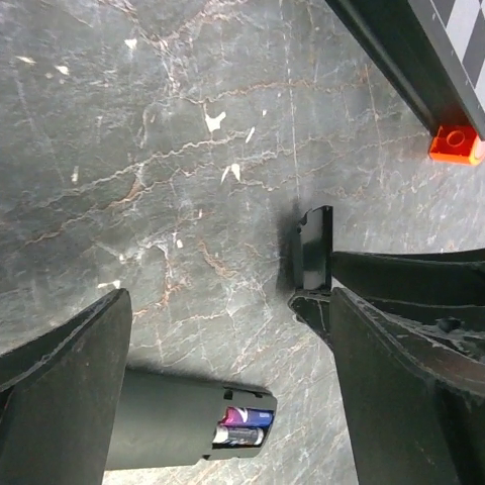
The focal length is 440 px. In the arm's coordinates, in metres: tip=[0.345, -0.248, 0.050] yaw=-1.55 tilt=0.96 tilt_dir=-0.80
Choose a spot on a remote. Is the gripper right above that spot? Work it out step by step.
Remote: at (169, 418)
Where the gripper would land: (158, 270)
Offset right in the picture ~ -0.006 m (measured in the arm's xy plane; from this camera angle, the point appears right of the landing spot)
Offset up in the picture ~ -0.062 m
Picture right, in the arm's axes = (cos(yaw), sin(yaw)) = (cos(-1.55), sin(-1.55)) = (0.021, -1.000)
Picture up, in the arm's axes = (-sin(yaw), cos(yaw)) = (1.000, 0.021)
Move = offset right * picture right + offset up * picture up = -0.006 * (0.021, -1.000) + (-0.062) * (1.000, 0.021) = (-0.062, 0.005) m
Target = tip + move = (0.345, -0.248) + (-0.062, 0.005) = (0.283, -0.243) m
Distance to move = sqrt((-0.062)**2 + 0.005**2) = 0.062 m
Lined up (within 0.02 m)? 0.062 >= 0.02, so no
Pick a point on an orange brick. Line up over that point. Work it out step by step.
Orange brick: at (456, 144)
Where the gripper would land: (158, 270)
Offset right in the picture ~ 0.268 m
Offset up in the picture ~ 0.036 m
Picture right, in the arm's axes = (cos(yaw), sin(yaw)) = (cos(-1.55), sin(-1.55)) = (0.021, -1.000)
Picture up, in the arm's axes = (-sin(yaw), cos(yaw)) = (1.000, 0.021)
Move = offset right * picture right + offset up * picture up = 0.268 * (0.021, -1.000) + 0.036 * (1.000, 0.021) = (0.042, -0.267) m
Target = tip + move = (0.345, -0.248) + (0.042, -0.267) = (0.387, -0.515) m
Distance to move = sqrt(0.042**2 + (-0.267)**2) = 0.270 m
Lined up before the move (within 0.02 m)? 0.270 >= 0.02, so no
